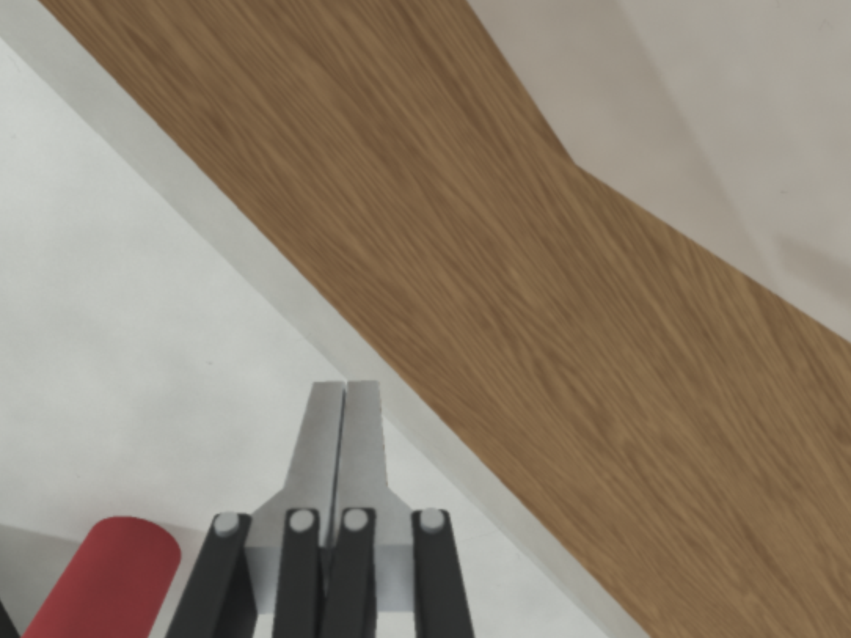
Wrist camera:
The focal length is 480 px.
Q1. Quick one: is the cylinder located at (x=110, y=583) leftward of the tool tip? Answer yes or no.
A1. yes

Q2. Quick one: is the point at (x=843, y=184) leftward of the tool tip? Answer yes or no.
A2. no

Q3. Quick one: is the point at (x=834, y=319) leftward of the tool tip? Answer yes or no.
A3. no

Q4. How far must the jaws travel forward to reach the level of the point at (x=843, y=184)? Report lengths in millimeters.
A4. 96 millimeters

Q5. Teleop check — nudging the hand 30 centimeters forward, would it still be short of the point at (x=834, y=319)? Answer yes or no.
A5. no

